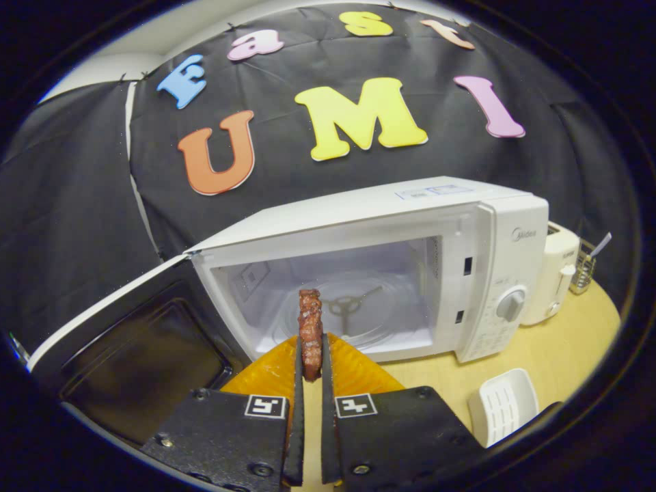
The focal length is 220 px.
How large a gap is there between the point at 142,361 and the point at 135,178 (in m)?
0.92

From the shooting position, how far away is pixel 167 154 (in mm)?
606

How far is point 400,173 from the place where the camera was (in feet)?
1.92

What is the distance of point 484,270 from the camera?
0.18 meters

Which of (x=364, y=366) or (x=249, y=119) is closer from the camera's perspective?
(x=364, y=366)

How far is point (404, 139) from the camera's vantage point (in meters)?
0.55

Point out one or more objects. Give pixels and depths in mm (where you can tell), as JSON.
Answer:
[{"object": "sticker", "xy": [436, 190]}, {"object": "white microwave", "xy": [383, 273], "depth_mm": 492}, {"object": "light wooden table", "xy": [575, 342]}, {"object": "white toaster", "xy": [557, 273]}, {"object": "small white tray", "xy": [503, 406]}, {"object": "wire basket", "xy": [585, 263]}]

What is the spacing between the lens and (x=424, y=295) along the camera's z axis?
1.075 ft

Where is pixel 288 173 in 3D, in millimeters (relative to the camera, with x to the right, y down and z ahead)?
(-118, -251, 628)

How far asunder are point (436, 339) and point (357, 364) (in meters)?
0.22

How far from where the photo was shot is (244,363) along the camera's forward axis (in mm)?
285

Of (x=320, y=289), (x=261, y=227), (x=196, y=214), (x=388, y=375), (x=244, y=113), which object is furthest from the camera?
(x=196, y=214)

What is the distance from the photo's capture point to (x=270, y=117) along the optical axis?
0.57 metres

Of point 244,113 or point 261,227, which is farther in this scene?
point 244,113

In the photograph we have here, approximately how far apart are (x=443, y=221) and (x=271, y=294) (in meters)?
0.37

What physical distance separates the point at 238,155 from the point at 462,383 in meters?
0.83

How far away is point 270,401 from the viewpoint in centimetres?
5.8

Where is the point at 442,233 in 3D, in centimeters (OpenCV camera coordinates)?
(11.5, -1.5, 19.8)
